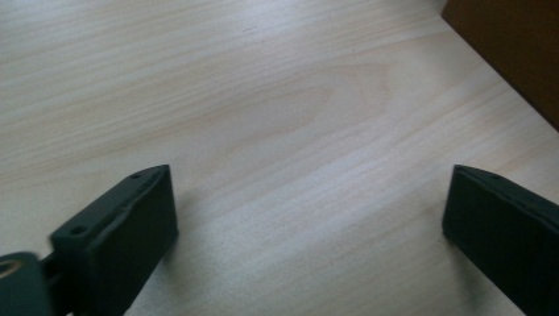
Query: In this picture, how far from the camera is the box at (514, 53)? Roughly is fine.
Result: 118 mm
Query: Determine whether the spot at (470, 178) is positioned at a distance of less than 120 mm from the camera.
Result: yes
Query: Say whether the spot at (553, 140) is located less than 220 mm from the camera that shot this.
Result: yes
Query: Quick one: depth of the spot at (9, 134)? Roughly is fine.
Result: 117 mm
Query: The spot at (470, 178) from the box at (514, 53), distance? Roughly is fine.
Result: 80 mm
